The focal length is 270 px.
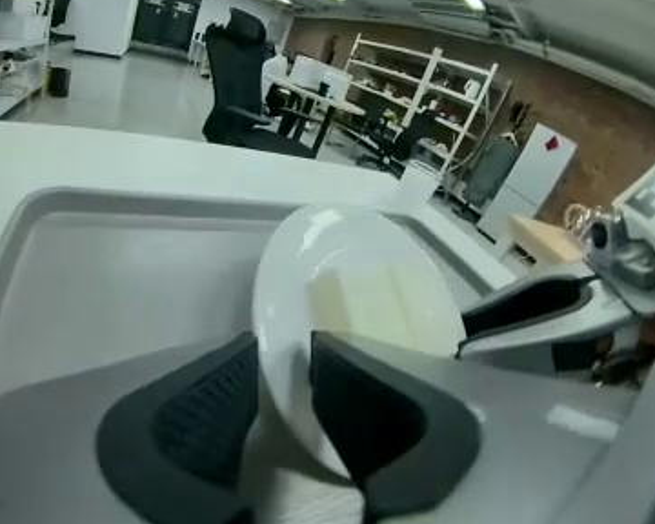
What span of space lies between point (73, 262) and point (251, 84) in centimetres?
150.1

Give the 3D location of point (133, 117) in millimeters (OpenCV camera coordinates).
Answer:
(-1675, -1206, 1795)

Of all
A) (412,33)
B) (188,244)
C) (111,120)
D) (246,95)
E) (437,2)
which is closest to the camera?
(188,244)

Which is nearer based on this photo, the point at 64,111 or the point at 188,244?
the point at 188,244

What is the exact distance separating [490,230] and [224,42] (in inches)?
122.07

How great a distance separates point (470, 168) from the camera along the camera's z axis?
327.8cm

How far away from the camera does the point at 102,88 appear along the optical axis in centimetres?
198.9

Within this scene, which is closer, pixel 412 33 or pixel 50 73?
pixel 50 73

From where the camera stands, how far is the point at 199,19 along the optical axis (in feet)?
11.368

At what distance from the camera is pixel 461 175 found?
338.2 cm

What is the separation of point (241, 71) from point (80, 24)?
489.8 centimetres

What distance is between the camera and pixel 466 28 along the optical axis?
2.780 m

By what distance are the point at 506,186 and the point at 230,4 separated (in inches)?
214.62

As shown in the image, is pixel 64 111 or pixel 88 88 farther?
pixel 88 88

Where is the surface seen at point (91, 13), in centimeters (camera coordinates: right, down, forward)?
(-391.9, -403.7, 236.6)

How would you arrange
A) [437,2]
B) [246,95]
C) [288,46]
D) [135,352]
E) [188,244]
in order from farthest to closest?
[288,46] → [437,2] → [246,95] → [188,244] → [135,352]

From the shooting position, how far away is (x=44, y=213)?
101mm

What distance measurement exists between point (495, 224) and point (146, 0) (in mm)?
6748

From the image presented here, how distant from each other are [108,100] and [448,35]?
4.568 metres

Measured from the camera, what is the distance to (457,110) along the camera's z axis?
318.0 cm

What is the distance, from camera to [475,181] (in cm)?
296.9

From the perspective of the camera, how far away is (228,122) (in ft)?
3.534

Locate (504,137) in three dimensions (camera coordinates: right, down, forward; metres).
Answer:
(2.052, -1.298, 2.678)
